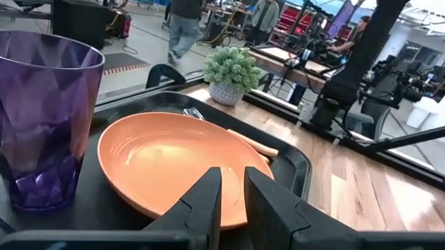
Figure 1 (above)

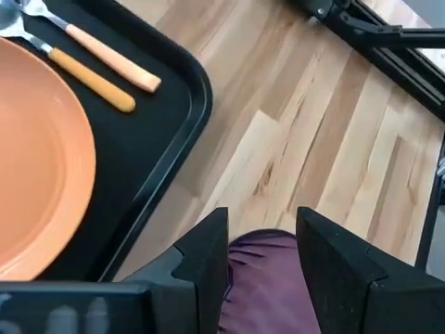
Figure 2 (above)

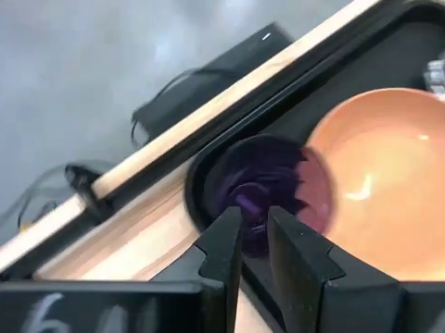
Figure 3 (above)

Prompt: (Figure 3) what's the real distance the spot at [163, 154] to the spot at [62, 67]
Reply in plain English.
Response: Roughly 1257 mm.

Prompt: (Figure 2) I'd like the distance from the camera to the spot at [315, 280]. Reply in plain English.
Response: 86 mm, roughly.

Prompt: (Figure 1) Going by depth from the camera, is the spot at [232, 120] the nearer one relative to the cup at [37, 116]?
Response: No.

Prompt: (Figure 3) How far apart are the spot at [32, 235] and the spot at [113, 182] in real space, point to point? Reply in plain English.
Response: Just about 105 mm.

